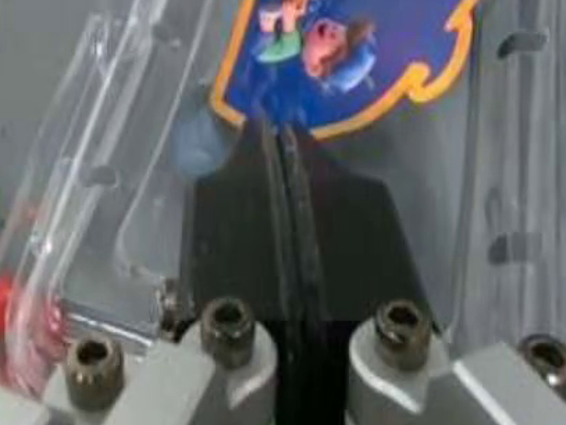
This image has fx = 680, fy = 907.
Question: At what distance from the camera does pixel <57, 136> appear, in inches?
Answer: 7.0 in

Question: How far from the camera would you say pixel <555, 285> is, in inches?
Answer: 5.4 in

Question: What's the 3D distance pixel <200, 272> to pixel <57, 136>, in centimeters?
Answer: 9.4 cm

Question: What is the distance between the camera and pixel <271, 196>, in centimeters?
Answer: 11.5 cm

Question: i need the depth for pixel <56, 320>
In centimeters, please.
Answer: 14.6 cm

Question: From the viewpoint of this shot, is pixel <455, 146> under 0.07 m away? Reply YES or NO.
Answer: NO

